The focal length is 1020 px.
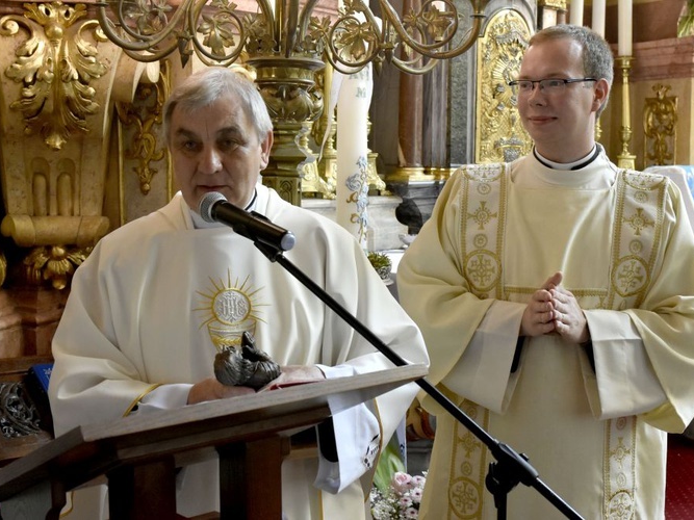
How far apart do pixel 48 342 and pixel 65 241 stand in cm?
36

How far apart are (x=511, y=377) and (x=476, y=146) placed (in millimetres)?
3411

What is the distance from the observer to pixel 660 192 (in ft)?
9.34

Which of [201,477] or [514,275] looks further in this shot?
[514,275]

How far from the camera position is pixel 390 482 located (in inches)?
147

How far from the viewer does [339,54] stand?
272 cm

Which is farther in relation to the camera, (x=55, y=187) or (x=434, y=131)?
(x=434, y=131)

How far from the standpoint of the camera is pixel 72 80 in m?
3.34

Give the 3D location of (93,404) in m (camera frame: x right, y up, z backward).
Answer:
(-0.52, -0.30, -2.10)

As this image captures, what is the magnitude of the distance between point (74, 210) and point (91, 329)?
1.47 m

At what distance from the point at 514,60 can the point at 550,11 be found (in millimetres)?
818

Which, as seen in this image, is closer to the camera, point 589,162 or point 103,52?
point 589,162

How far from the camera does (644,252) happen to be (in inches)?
110

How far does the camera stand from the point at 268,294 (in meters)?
2.35

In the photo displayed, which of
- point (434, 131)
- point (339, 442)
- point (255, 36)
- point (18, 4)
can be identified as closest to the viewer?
point (339, 442)

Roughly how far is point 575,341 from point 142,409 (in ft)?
3.84

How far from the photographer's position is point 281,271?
7.79 feet

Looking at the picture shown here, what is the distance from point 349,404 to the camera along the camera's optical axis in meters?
1.75

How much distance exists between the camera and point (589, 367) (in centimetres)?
272

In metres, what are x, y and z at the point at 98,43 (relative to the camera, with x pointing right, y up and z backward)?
(-0.84, 0.73, -3.42)

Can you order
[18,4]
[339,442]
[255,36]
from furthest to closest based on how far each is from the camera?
[18,4] → [255,36] → [339,442]

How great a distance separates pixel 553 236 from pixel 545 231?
28mm

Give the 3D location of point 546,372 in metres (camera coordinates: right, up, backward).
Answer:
(0.54, -0.30, -2.74)
